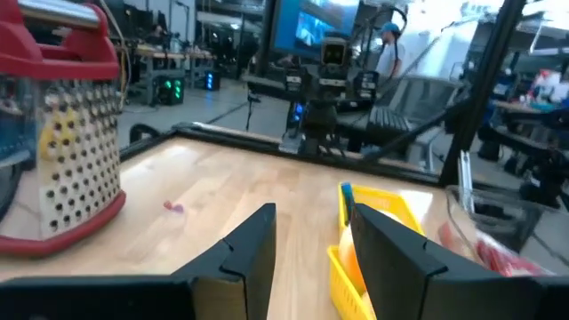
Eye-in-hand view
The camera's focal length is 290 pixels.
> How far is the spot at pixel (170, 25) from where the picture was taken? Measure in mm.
4204mm.
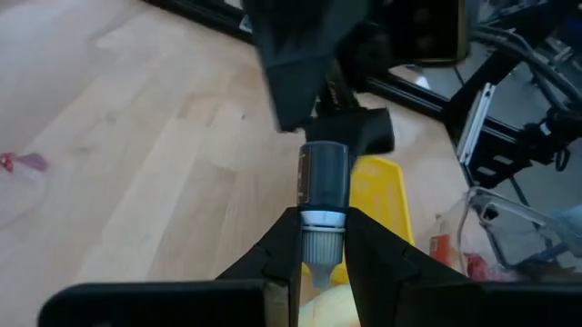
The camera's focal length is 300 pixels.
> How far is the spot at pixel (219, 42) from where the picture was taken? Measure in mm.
483mm.
